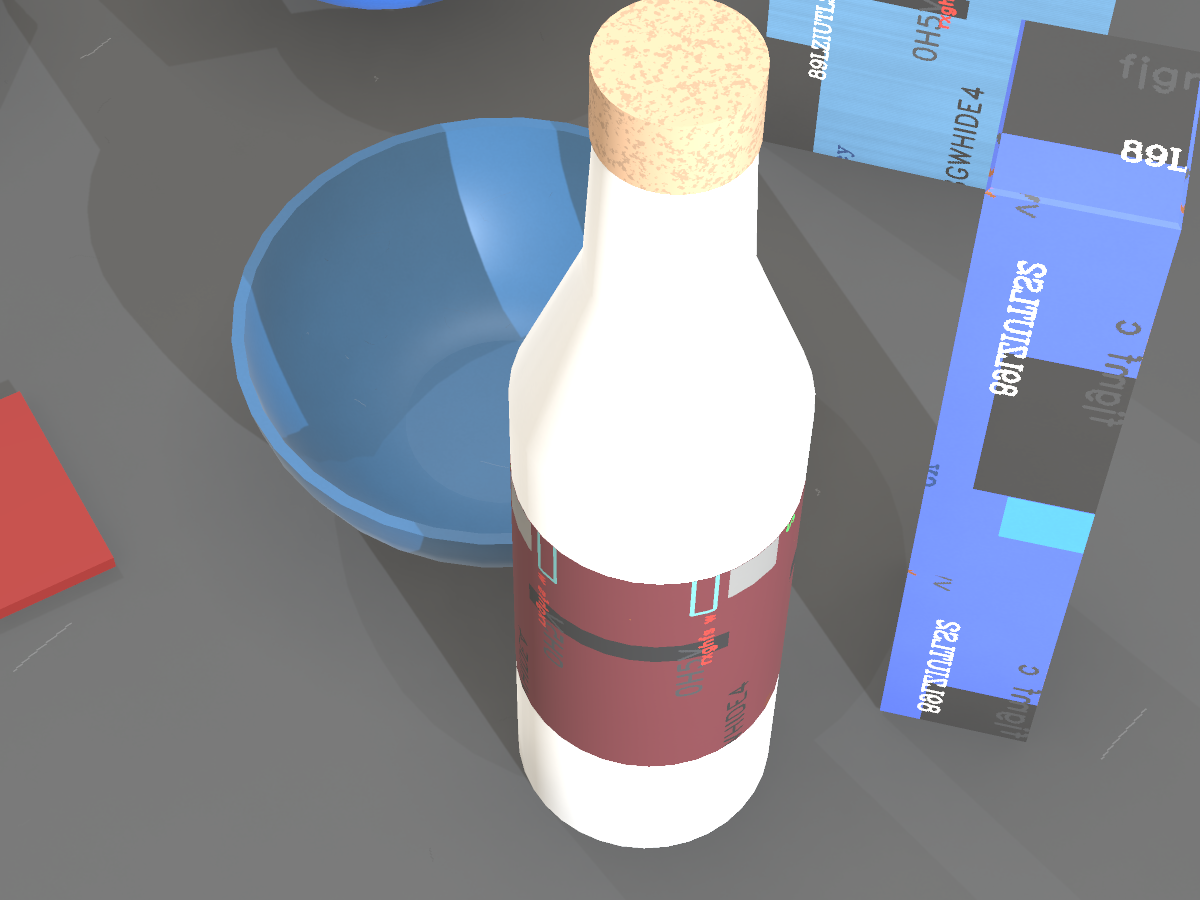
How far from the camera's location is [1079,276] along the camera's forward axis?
481 millimetres

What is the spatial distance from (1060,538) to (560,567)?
0.361ft

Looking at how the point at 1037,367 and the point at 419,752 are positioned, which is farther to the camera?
the point at 419,752

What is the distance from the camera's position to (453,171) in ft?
2.219

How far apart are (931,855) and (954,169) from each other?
20.7cm

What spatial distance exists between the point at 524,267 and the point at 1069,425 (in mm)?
209

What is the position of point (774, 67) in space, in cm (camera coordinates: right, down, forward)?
(4.7, -10.4, 70.4)

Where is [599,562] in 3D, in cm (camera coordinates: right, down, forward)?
(0.0, 2.2, 50.7)

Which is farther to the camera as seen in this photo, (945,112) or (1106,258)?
(945,112)

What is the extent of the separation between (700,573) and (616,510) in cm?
2.7

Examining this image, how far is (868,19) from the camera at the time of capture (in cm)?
68.0

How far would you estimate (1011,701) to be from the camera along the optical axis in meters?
0.606

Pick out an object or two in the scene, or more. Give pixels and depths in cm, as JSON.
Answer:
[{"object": "bottle", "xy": [659, 450], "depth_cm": 48.1}]

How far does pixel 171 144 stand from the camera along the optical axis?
72.6cm

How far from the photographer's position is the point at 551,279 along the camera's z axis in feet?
2.252

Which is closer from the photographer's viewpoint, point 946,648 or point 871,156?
point 946,648

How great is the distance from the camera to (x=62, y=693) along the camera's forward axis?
2.049 ft

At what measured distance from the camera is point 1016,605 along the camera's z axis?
1.881 feet
